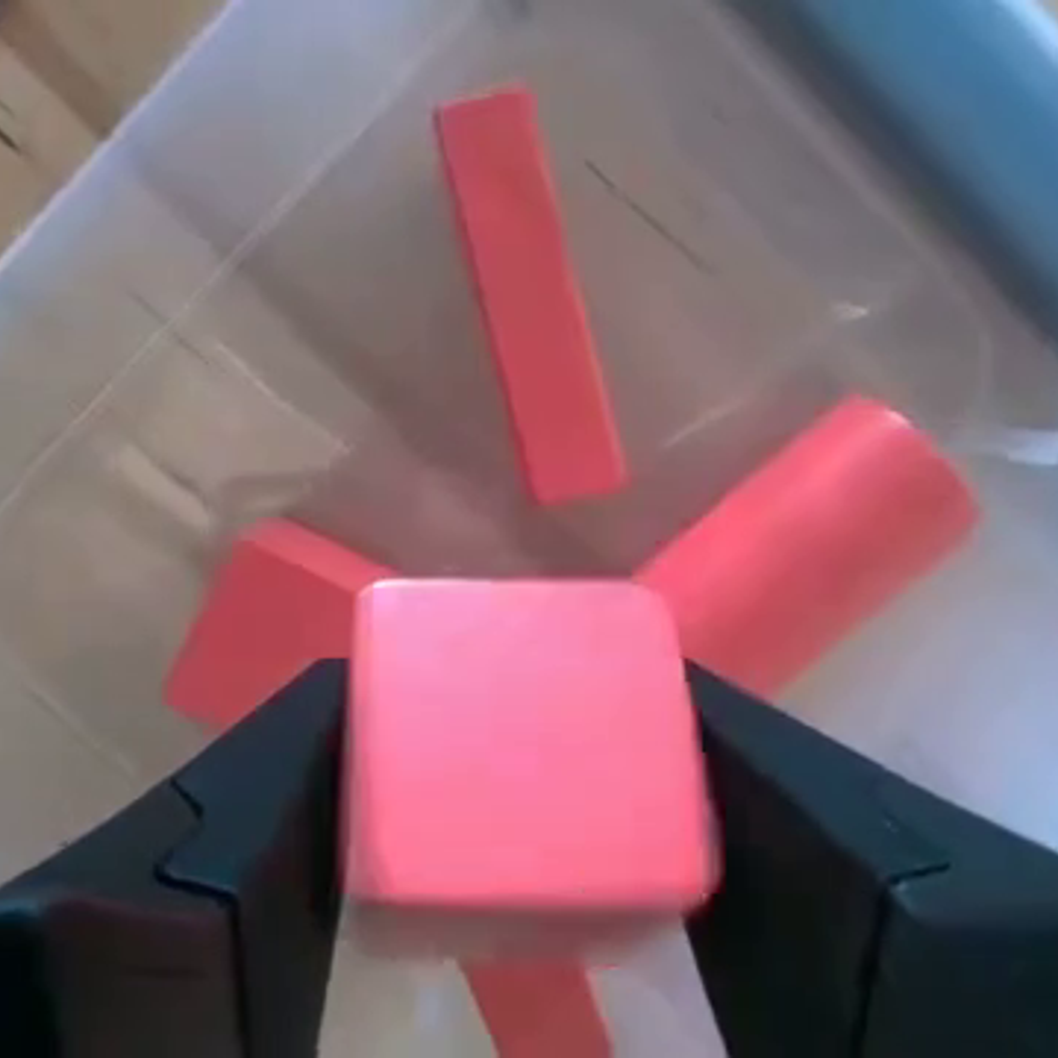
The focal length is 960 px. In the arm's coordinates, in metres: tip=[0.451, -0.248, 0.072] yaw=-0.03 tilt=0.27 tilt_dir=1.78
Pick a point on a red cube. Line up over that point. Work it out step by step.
Red cube: pixel (515, 730)
Where the gripper would land: (504, 694)
Offset right in the picture ≈ 0.001 m
Offset up in the picture ≈ 0.004 m
Picture right, in the arm's axes = (cos(yaw), sin(yaw)) = (cos(-0.03), sin(-0.03)) = (1.000, -0.030)
Picture up, in the arm's axes = (-sin(yaw), cos(yaw)) = (0.030, 1.000)
Move = offset right * picture right + offset up * picture up = 0.001 * (1.000, -0.030) + 0.004 * (0.030, 1.000) = (0.001, 0.004) m
Target = tip + move = (0.451, -0.248) + (0.001, 0.004) = (0.452, -0.244) m
Length of the move = sqrt(0.001^2 + 0.004^2) = 0.004 m
Already lined up (within 0.02 m)? 0.004 < 0.02, so yes
